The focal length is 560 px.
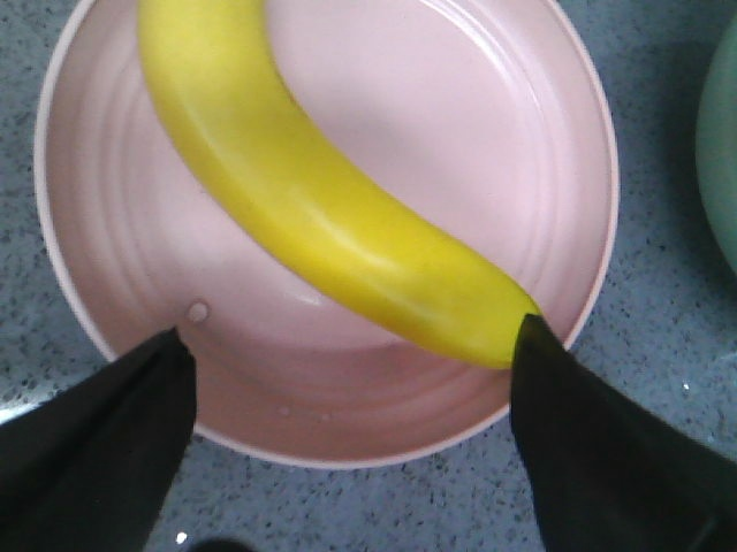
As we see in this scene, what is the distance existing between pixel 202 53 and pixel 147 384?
107 millimetres

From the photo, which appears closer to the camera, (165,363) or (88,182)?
(165,363)

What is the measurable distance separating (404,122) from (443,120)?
0.016m

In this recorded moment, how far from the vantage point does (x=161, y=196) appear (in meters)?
0.193

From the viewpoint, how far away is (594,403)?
0.287 ft

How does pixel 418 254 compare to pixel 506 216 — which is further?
pixel 506 216

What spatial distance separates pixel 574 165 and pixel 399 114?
72 millimetres

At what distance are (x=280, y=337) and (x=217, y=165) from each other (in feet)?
0.221

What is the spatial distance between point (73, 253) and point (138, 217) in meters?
0.026

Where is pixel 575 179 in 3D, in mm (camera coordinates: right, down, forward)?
(81, -28, 224)

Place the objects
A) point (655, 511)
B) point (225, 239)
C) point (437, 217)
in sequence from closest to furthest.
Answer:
point (655, 511) → point (225, 239) → point (437, 217)

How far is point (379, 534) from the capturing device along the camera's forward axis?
0.209 meters

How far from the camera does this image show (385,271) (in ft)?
0.569

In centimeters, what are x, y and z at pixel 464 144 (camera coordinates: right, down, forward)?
(3.8, -4.2, 22.5)

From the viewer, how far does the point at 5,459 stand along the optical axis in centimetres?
6.7

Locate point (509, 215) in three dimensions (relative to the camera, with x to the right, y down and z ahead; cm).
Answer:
(5.6, -1.4, 22.7)

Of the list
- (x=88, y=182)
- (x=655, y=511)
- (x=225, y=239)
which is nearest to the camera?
(x=655, y=511)

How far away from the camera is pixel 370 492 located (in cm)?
20.9

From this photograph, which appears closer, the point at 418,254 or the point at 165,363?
the point at 165,363

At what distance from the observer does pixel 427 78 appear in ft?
0.729

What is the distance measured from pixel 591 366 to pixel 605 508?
0.539ft

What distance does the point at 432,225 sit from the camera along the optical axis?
0.184 m

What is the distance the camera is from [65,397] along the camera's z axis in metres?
0.083
